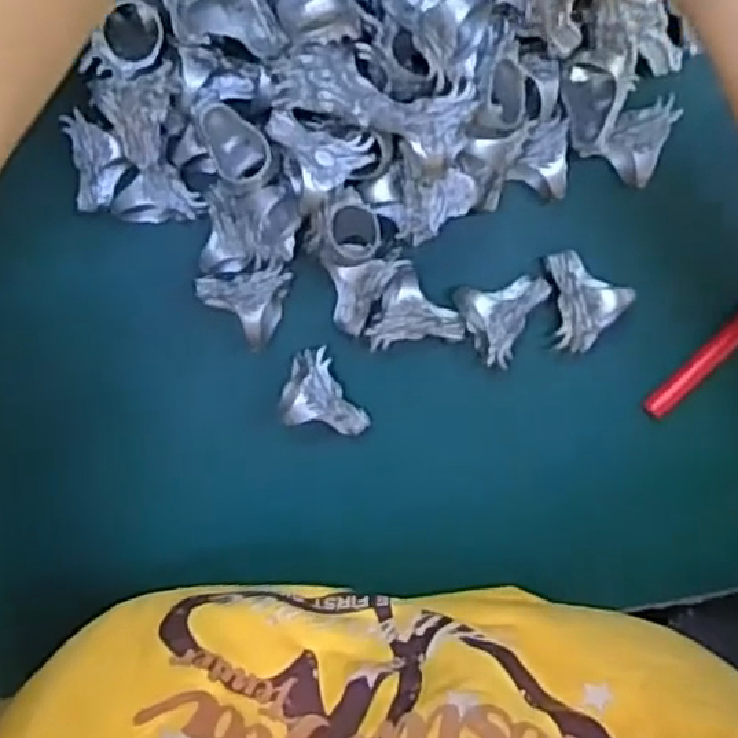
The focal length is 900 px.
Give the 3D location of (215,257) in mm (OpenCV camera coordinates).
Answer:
(-62, -44, 357)

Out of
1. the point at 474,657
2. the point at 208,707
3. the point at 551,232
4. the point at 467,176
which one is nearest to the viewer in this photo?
the point at 208,707

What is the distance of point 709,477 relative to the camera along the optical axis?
386 mm

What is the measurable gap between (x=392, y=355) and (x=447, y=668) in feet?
0.497

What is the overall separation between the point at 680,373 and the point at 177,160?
0.729 feet

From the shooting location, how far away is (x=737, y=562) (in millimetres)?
388

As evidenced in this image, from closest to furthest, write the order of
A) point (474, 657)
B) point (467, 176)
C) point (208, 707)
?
point (208, 707)
point (474, 657)
point (467, 176)

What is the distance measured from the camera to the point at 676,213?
1.230ft

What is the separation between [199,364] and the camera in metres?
0.390

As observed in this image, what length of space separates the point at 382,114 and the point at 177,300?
12.4cm

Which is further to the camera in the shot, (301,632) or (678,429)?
(678,429)

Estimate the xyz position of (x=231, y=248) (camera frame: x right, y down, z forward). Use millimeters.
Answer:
(-55, -48, 357)

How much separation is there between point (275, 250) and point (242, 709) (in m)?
0.176

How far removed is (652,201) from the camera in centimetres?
37.4

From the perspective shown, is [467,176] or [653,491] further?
[653,491]

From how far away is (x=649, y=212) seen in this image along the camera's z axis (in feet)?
1.228

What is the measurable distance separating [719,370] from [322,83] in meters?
0.198

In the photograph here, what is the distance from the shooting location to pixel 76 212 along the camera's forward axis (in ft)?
1.212

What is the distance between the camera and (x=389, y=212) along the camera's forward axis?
363mm

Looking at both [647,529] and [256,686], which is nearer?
[256,686]

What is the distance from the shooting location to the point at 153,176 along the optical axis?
13.95 inches

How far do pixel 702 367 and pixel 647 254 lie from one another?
2.00 inches

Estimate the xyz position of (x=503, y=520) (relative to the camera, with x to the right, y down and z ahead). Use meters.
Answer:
(0.058, 0.066, 0.392)
